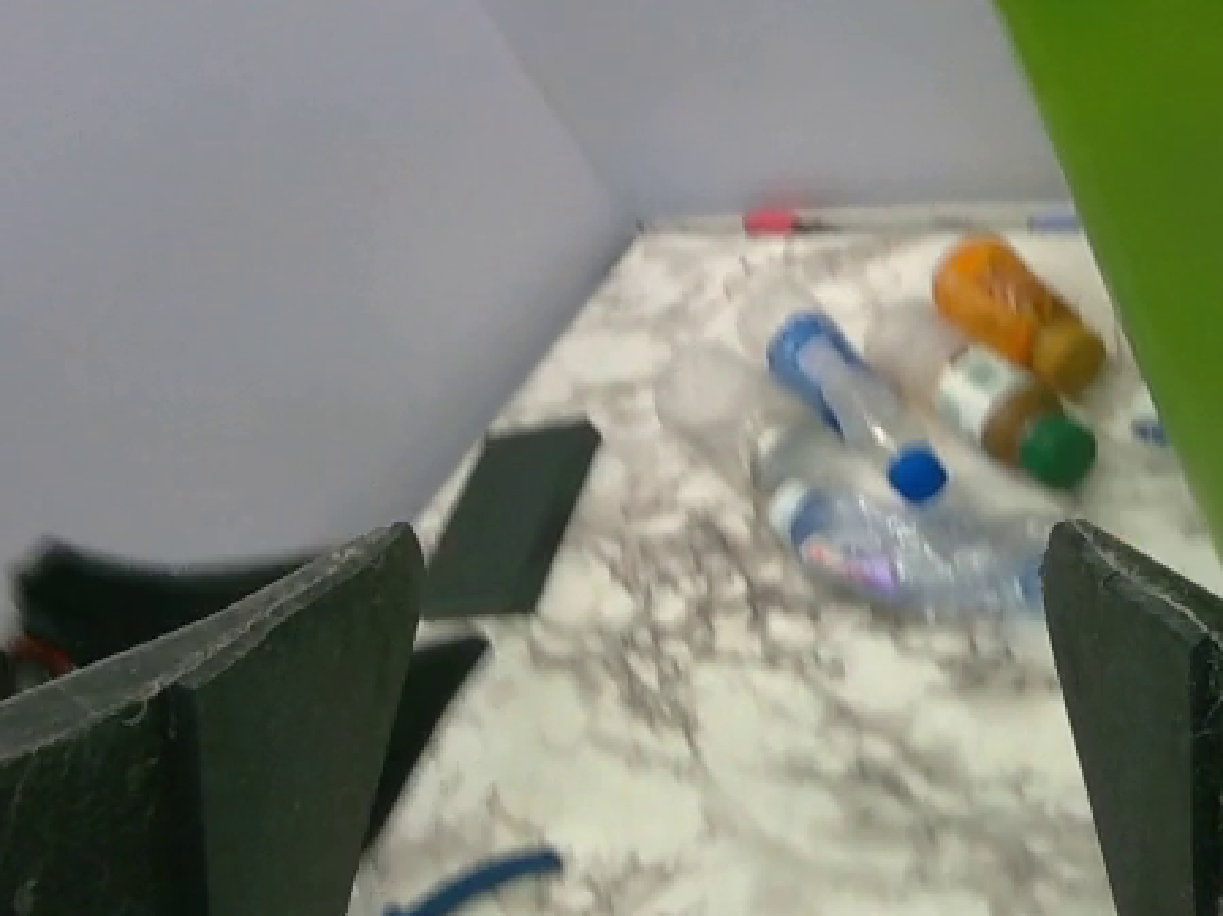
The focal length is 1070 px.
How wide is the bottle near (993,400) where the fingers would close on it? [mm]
49
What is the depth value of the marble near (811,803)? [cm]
52.7
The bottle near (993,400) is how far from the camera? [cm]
58.3
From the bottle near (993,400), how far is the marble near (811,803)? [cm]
23.1
